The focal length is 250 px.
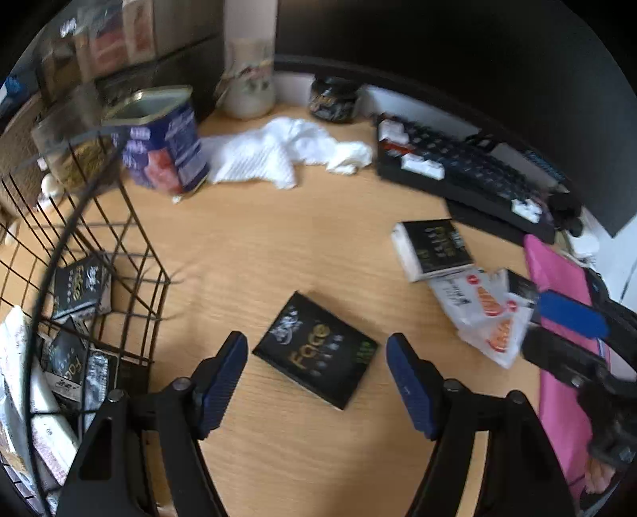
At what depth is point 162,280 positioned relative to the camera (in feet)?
0.512

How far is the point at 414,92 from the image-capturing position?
0.140 metres

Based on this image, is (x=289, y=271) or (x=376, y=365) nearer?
(x=376, y=365)

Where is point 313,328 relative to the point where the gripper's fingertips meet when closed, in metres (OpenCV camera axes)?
(-0.001, -0.002, 0.006)

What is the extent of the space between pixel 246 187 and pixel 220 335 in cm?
13.2

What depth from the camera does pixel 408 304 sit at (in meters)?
0.172

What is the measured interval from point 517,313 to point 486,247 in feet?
0.298

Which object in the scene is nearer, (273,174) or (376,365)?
(376,365)

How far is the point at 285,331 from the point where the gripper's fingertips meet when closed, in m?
0.017

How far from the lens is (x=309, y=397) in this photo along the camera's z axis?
5.35 inches

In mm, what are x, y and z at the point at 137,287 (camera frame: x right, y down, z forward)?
(-135, 13, 150)

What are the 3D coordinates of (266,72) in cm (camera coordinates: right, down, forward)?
(-5.8, -23.7, 21.9)

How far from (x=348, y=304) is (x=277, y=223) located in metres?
0.084

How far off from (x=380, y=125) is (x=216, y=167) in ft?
0.617

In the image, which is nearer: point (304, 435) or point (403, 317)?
point (304, 435)

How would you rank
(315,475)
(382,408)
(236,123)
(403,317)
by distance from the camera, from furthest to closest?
(236,123)
(403,317)
(382,408)
(315,475)

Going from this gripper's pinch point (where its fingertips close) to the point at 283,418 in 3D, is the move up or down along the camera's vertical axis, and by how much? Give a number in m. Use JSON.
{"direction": "down", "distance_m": 0.055}

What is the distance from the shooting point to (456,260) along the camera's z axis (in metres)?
0.174

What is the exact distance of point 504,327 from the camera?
0.147 m

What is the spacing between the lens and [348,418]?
13.2 cm

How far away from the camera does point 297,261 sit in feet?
0.584

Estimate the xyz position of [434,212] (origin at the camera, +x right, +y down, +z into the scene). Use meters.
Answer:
(0.120, -0.058, 0.223)

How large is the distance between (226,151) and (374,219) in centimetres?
14.2

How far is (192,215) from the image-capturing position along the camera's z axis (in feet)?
0.609

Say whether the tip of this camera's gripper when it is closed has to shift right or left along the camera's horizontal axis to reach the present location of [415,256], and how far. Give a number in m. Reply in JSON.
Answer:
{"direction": "right", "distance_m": 0.074}

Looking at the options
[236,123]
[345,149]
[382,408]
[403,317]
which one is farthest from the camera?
[236,123]

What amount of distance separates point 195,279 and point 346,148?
178 millimetres
